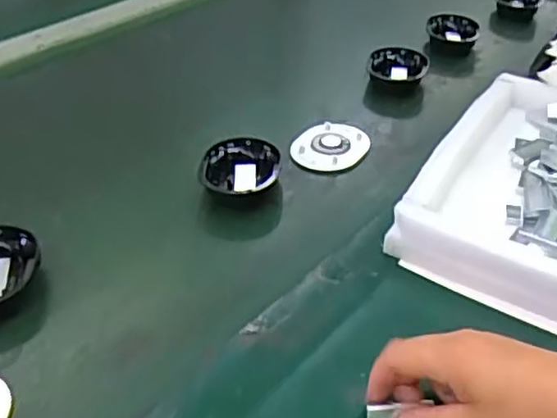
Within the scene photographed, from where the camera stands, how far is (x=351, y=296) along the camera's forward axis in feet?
1.631

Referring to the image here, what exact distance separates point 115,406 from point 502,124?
439mm

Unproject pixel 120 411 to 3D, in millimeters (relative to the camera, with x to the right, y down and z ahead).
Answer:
(-98, 127, 422)

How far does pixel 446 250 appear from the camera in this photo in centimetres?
49.6

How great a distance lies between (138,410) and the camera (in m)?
0.422

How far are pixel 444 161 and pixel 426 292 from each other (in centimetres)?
13.1

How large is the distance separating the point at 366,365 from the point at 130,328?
0.173m

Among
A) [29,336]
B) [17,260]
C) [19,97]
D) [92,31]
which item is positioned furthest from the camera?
[92,31]

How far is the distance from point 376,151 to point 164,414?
34.8 cm

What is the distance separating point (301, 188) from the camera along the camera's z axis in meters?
0.619

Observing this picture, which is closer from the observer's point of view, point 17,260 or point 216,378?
point 216,378

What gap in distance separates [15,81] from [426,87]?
473mm

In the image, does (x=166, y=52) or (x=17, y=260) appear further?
(x=166, y=52)

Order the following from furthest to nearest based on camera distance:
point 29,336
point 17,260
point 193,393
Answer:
1. point 17,260
2. point 29,336
3. point 193,393

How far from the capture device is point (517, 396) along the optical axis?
34.1cm

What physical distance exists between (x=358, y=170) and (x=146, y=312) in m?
0.251

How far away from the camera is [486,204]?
53.9 cm

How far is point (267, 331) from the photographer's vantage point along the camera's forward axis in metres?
0.464

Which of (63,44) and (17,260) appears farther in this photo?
(63,44)

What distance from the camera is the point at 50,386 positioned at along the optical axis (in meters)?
0.448

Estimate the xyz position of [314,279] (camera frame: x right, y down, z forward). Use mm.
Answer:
(28, 54, 506)

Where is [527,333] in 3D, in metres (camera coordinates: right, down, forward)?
(0.184, 0.093, 0.467)

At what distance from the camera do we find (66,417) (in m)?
0.425
